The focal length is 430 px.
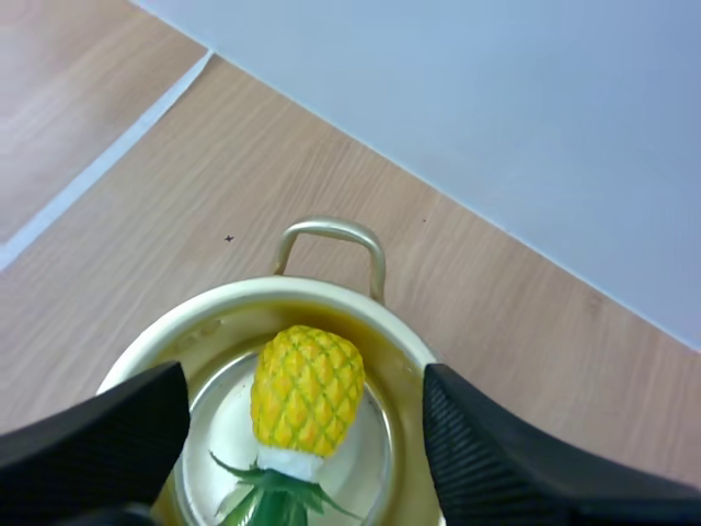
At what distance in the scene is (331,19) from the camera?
23.9cm

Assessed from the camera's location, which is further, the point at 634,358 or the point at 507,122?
the point at 634,358

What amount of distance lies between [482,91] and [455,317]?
0.137 meters

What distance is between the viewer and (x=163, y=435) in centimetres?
10.3

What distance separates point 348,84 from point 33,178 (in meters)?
0.219

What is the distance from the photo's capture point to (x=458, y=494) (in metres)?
0.086

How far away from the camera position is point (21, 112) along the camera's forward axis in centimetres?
29.7

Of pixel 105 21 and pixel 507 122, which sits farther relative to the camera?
pixel 105 21

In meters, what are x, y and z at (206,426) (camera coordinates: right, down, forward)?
(-0.081, 0.088, 0.233)

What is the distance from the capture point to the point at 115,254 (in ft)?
0.886

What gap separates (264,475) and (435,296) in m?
0.149

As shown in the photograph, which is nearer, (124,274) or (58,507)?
(58,507)

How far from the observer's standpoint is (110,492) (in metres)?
0.081

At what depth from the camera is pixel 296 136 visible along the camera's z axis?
313mm

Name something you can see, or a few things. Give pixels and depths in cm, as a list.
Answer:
- pineapple (306, 389): 19.9 cm
- handle (329, 233): 19.4 cm
- pot (406, 342): 19.5 cm

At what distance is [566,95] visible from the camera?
0.193 meters

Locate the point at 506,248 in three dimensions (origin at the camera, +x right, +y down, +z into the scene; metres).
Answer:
(0.108, -0.014, 0.299)

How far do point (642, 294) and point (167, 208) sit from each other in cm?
31.9
